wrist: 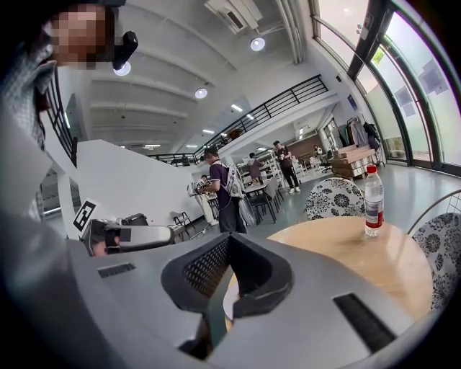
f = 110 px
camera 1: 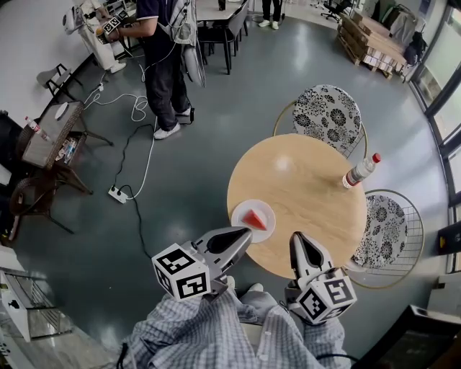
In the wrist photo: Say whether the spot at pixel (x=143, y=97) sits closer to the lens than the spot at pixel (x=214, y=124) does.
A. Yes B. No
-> A.
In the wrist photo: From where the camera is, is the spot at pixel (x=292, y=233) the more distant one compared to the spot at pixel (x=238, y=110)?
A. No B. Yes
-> A.
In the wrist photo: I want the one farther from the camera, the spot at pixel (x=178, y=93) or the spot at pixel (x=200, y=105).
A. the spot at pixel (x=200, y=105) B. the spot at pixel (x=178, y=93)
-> A.
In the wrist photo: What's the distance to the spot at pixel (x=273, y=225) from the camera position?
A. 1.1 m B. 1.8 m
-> B.
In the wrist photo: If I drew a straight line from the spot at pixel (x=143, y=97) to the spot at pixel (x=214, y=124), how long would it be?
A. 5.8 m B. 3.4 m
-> B.
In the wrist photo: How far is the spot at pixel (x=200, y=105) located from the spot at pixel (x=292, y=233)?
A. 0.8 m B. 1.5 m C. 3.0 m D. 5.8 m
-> D.
